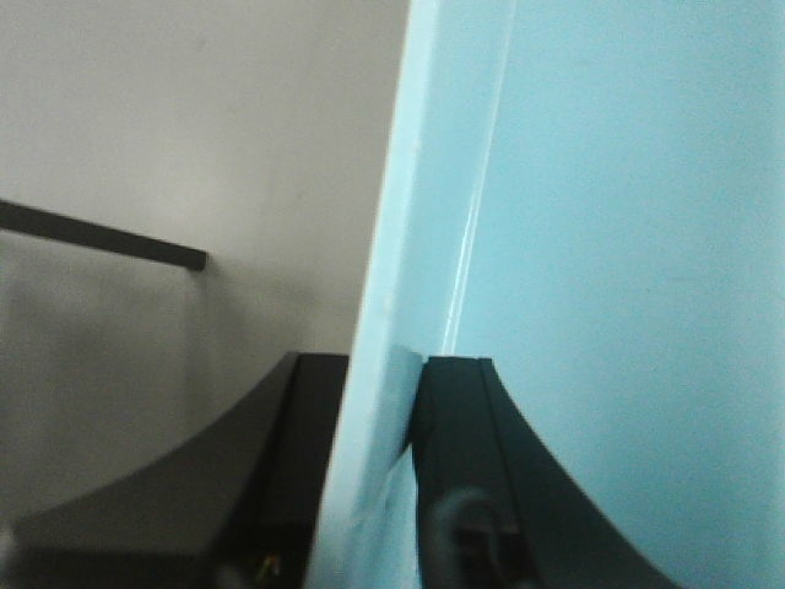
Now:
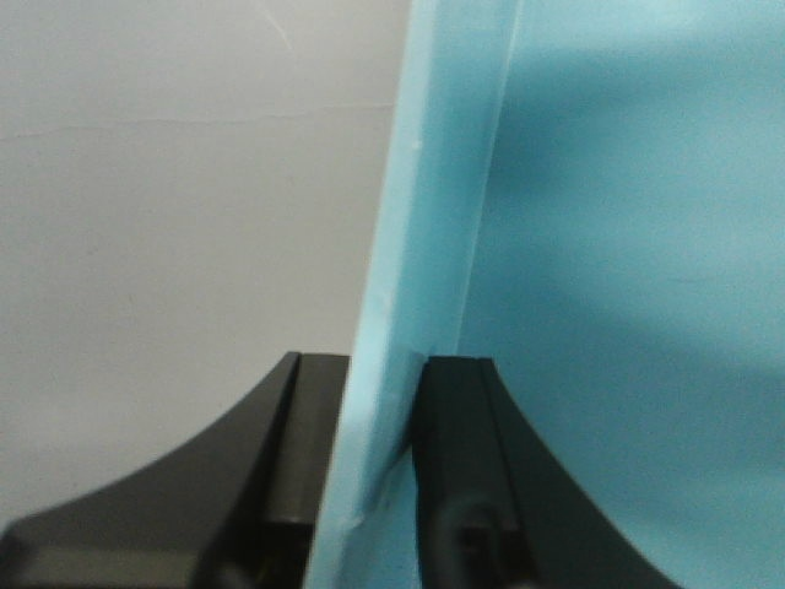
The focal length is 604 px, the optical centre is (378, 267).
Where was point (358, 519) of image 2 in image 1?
[359, 518]
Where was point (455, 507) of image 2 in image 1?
[452, 505]
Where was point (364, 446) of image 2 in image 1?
[365, 445]
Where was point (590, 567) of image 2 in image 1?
on the gripper
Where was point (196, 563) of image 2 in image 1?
on the gripper
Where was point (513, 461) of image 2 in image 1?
on the gripper
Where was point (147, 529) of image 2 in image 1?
on the gripper
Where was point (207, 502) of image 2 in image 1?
on the gripper
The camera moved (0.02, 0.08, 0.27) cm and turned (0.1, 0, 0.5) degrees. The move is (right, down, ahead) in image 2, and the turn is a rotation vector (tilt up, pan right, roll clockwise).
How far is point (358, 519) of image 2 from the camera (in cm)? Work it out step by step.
Same point in image 1: (359, 518)
Lens distortion: small
Without the rotation = (359, 518) rotated by (-0.1, 0, -0.5) degrees = (361, 519)
Shift in x = 361 − 358 = 3 px, too small to triangulate
Depth ≈ 8.2 cm
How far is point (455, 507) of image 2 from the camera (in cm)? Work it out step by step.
Same point in image 1: (452, 505)
Lens distortion: small
Without the rotation = (452, 505) rotated by (-0.1, 0, -0.5) degrees = (454, 506)
Shift in x = 454 − 455 = -1 px, too small to triangulate
Depth ≈ 7.2 cm
